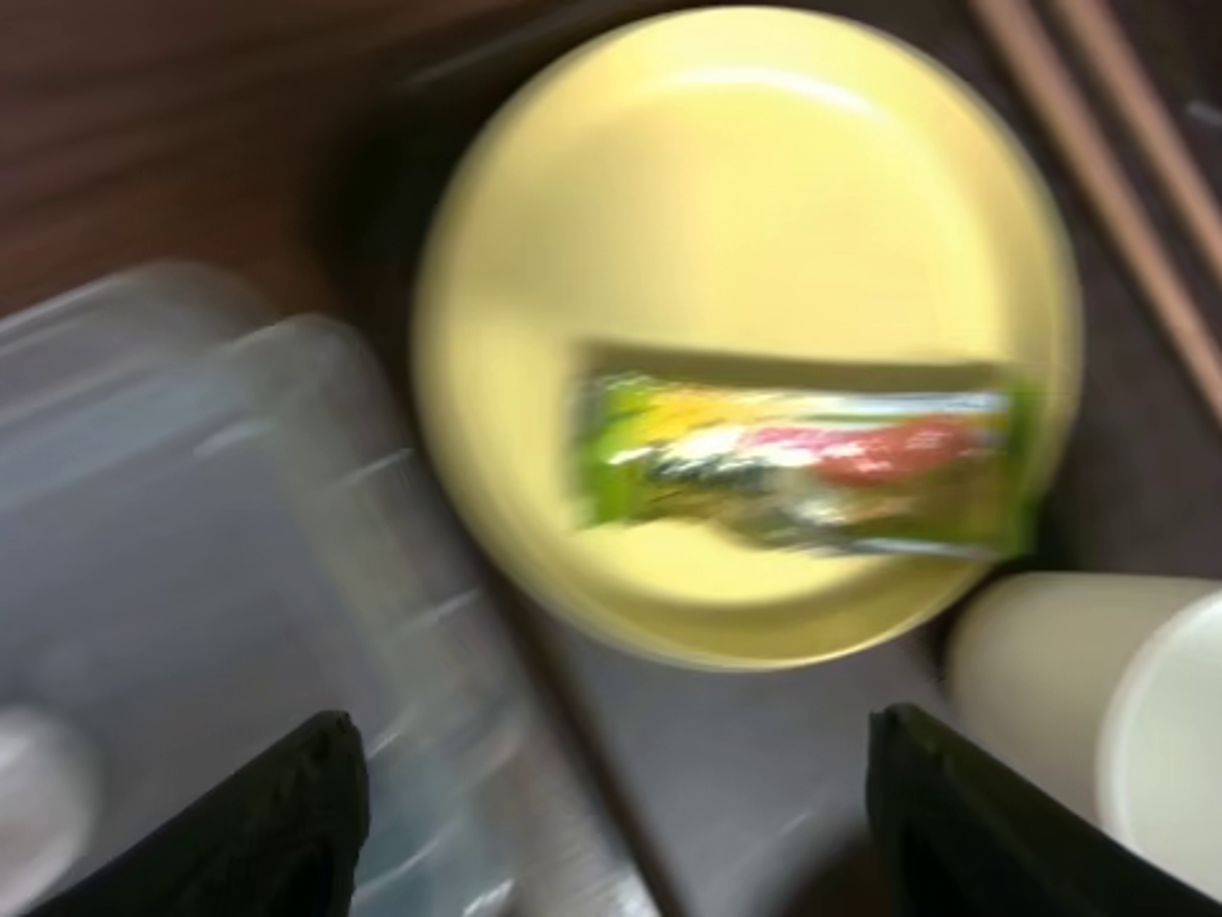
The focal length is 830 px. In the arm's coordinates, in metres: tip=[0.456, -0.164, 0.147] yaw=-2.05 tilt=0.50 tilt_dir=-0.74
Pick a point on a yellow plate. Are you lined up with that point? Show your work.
Yellow plate: pixel (744, 192)
Going straight down, the gripper lands at: (534, 590)
Gap right in the picture ≈ 0.063 m
Gap up in the picture ≈ 0.118 m
Picture right, in the arm's axes = (cos(yaw), sin(yaw)) = (cos(-2.05), sin(-2.05)) = (-0.461, -0.887)
Picture up, in the arm's axes = (-sin(yaw), cos(yaw)) = (0.887, -0.461)
Move = gap right × picture right + gap up × picture up = 0.063 × (-0.461, -0.887) + 0.118 × (0.887, -0.461) = (0.076, -0.110) m
New position = tip + move = (0.456, -0.164) + (0.076, -0.110) = (0.532, -0.274) m
Length of the move = √(0.076² + (-0.110)²) = 0.134 m
Lined up (within 0.02 m)? 0.134 ≥ 0.02, so no
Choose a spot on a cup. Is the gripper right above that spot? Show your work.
Cup: pixel (1187, 701)
Going straight down, the gripper lands at: (534, 590)
Gap right in the picture ≈ 0.183 m
Gap up in the picture ≈ -0.030 m
Picture right, in the arm's axes = (cos(yaw), sin(yaw)) = (cos(-2.05), sin(-2.05)) = (-0.461, -0.887)
Picture up, in the arm's axes = (-sin(yaw), cos(yaw)) = (0.887, -0.461)
Move = gap right × picture right + gap up × picture up = 0.183 × (-0.461, -0.887) + (-0.030) × (0.887, -0.461) = (-0.111, -0.148) m
New position = tip + move = (0.456, -0.164) + (-0.111, -0.148) = (0.345, -0.312) m
Length of the move = √((-0.111)² + (-0.148)²) = 0.185 m
Lined up (within 0.02 m)? 0.185 ≥ 0.02, so no
